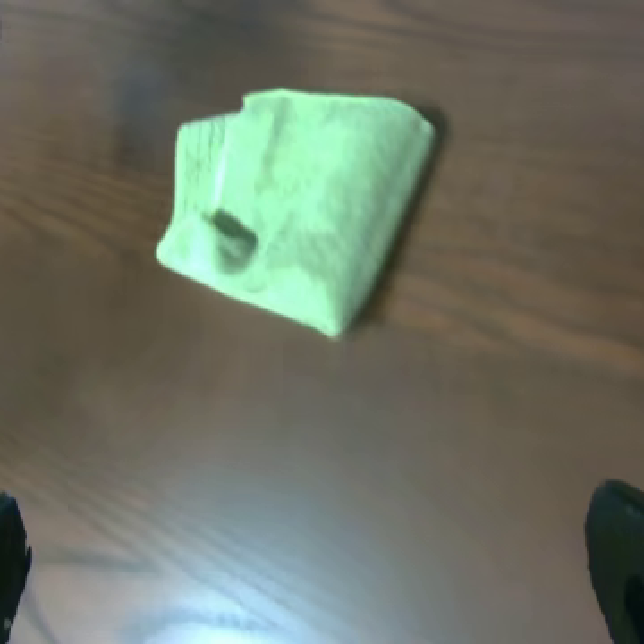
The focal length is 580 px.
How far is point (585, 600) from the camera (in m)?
0.270
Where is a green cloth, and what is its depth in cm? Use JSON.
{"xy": [299, 169], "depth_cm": 35.8}
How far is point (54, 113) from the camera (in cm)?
50.6
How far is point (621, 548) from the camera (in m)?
0.081
